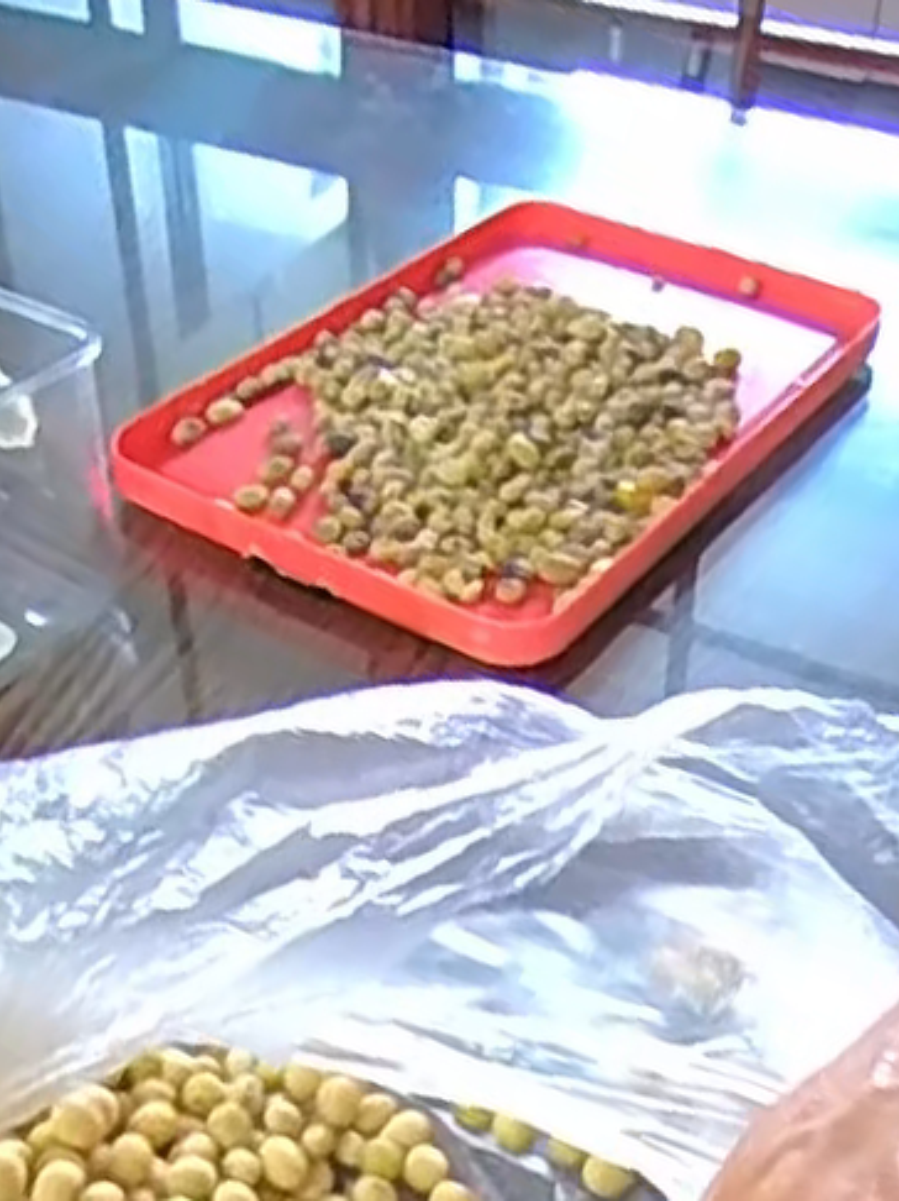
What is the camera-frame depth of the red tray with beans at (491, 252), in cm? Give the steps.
Opposite edges: (114, 484), (878, 305)
True size across the view ≈ 21.9 cm
Size in pixels = √((878 - 114)² + (484 - 305)²) = 785 px
Focal length ≈ 1580 px
Distance = focal length × true size / size in pixels = 1580 × 21.9 / 785 = 44.1 cm
